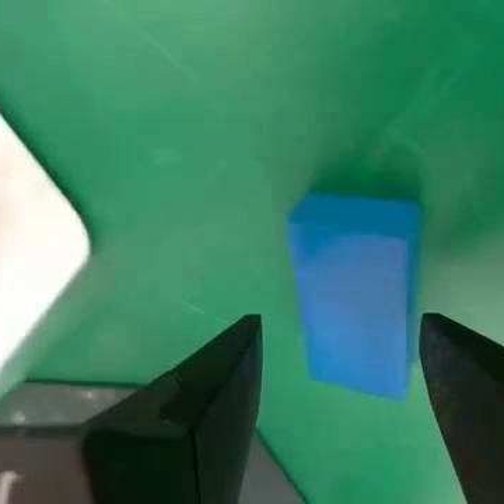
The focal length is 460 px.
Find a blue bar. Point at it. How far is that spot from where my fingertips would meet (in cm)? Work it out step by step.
Where the fingertips would meet: at (339, 334), depth ≈ 10.9 cm
Blue bar: at (357, 289), depth ≈ 11.0 cm
Ahead = object depth − fingertip depth = 11.0 − 10.9 = 0.1 cm
Right of the fingertips ≈ 0.4 cm
Down from the fingertips ≈ -1.1 cm
Total distance = √(ahead² + right² + down²) = √(0.1² + 0.4² + (-1.1)²) = 1.2 cm
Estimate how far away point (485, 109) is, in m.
0.091
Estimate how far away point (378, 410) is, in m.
0.173
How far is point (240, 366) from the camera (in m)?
0.080
